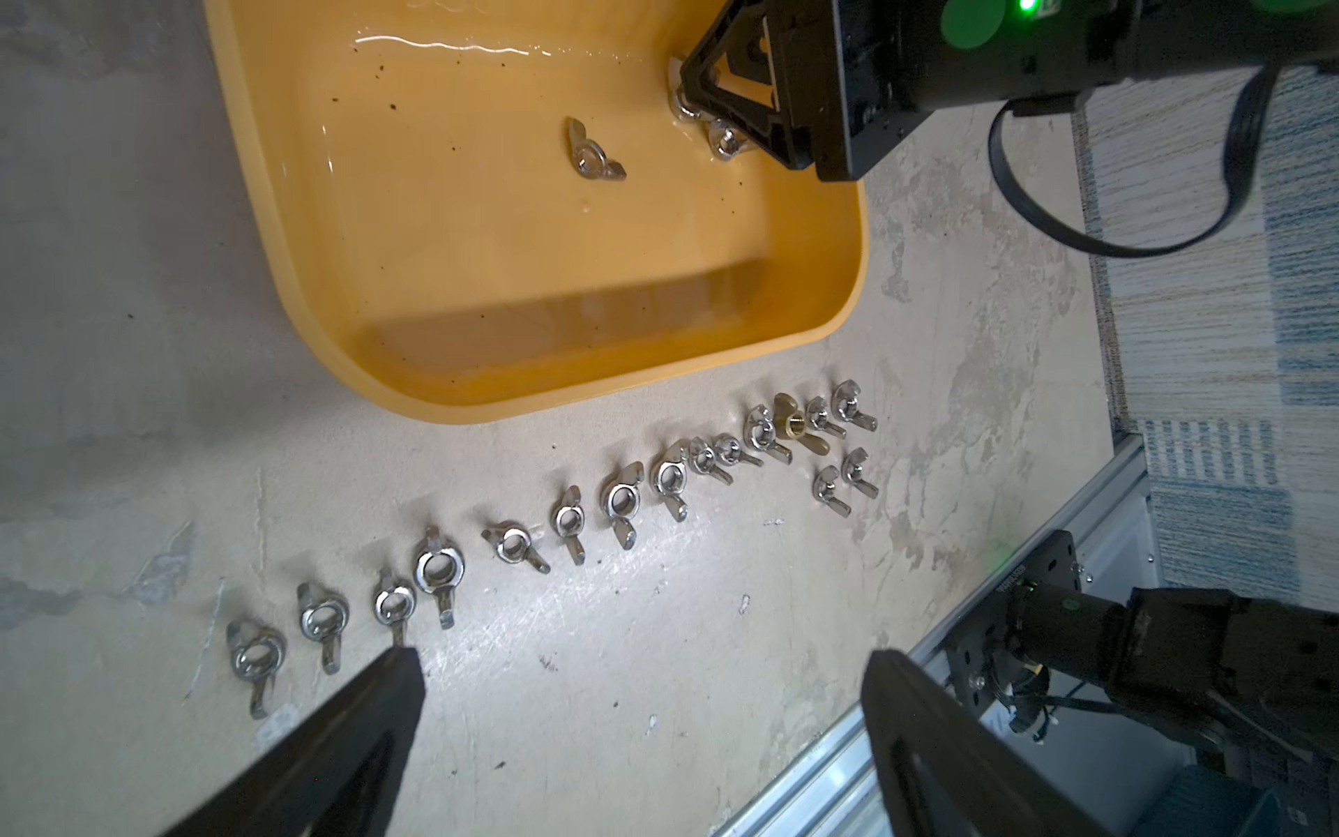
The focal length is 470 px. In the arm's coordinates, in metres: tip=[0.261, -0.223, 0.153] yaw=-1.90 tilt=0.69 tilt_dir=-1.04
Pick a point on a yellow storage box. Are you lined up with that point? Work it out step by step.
Yellow storage box: at (506, 348)
Where the gripper would land if lowered straight down: (510, 538)
Error right in the picture ≈ -0.002 m
Error up in the picture ≈ 0.081 m
Picture right, in the arm's axes = (cos(yaw), sin(yaw)) = (cos(-1.90), sin(-1.90)) = (-0.323, -0.946)
Picture up, in the arm's axes = (-sin(yaw), cos(yaw)) = (0.946, -0.323)
Move = error right * picture right + error up * picture up = -0.002 * (-0.323, -0.946) + 0.081 * (0.946, -0.323) = (0.077, -0.024) m
Goal = tip + move = (0.261, -0.223) + (0.077, -0.024) = (0.338, -0.247) m
Distance to move = sqrt(0.077^2 + (-0.024)^2) = 0.081 m
Lined up (within 0.02 m)? 0.081 >= 0.02, so no
